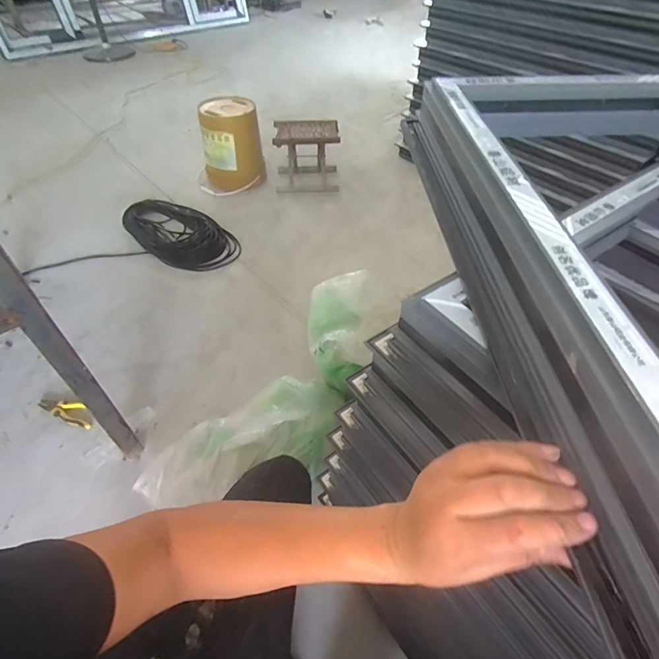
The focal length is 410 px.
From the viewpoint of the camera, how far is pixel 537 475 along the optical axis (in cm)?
25.3

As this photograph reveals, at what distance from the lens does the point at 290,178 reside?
2064 mm

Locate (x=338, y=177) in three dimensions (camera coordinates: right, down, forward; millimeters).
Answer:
(45, -788, 2133)

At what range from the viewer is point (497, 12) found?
171.9 cm

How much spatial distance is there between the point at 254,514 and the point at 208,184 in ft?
6.14

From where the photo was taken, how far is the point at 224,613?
49.8 centimetres

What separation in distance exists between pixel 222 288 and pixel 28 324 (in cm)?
84.9

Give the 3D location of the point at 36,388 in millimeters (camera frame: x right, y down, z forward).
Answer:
(-849, 170, 1199)

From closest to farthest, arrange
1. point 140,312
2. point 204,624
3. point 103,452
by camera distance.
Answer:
1. point 204,624
2. point 103,452
3. point 140,312

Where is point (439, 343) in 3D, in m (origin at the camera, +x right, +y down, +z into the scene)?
(0.104, 0.013, 0.389)

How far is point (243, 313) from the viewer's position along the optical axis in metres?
1.45

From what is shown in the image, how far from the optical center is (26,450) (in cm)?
105.7

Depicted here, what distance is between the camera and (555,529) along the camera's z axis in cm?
23.4

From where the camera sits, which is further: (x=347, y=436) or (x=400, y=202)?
(x=400, y=202)

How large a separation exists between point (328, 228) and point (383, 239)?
0.788ft

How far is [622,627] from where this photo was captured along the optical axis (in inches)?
8.56

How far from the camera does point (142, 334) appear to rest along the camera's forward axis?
1325 millimetres

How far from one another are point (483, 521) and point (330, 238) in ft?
5.19

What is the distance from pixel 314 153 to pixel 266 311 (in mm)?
937

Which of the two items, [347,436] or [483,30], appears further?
[483,30]

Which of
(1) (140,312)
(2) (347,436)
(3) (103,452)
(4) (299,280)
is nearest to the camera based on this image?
(2) (347,436)

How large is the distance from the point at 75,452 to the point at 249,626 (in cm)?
80.0

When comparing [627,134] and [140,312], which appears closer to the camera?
[627,134]
